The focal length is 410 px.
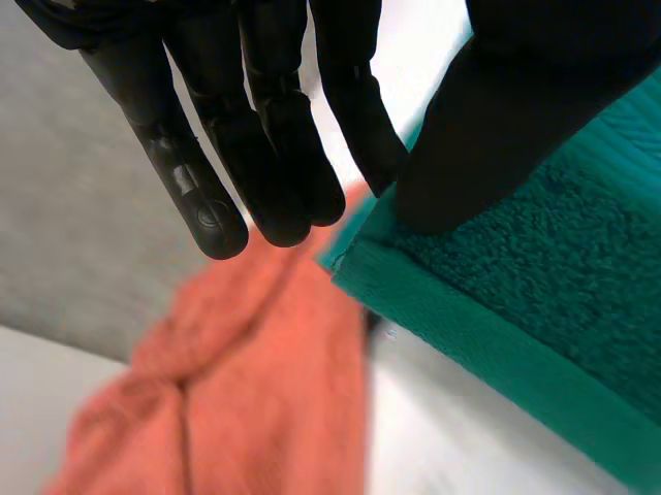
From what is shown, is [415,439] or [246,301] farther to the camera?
[246,301]

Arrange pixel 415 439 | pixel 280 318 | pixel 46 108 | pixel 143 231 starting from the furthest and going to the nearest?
pixel 143 231
pixel 46 108
pixel 280 318
pixel 415 439

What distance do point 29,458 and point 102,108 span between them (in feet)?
1.529

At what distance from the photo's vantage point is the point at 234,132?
0.123 meters

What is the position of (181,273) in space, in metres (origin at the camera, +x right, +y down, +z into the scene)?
(-0.267, 0.041, 0.720)

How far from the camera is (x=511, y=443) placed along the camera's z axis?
0.585ft

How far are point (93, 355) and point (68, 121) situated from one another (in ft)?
1.194

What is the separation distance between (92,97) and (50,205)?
0.566 ft

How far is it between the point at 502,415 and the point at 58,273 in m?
0.675

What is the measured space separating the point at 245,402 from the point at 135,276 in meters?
0.470

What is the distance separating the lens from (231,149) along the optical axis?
0.123 meters

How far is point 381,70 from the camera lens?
1.401 ft

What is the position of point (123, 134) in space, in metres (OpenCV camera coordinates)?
(-0.317, -0.178, 0.614)

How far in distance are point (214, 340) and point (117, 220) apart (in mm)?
399

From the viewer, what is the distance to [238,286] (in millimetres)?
381

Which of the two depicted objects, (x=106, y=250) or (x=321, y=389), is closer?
(x=321, y=389)

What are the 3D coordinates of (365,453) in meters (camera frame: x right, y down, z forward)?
(0.019, 0.115, 0.230)

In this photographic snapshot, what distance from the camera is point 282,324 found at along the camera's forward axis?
1.090 feet

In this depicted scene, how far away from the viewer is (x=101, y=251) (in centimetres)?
64.9

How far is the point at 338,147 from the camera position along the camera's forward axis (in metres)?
0.448

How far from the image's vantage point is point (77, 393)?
1.871 feet

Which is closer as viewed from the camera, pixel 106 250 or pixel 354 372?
pixel 354 372

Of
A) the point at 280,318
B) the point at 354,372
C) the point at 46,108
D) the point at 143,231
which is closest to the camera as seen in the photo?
the point at 354,372
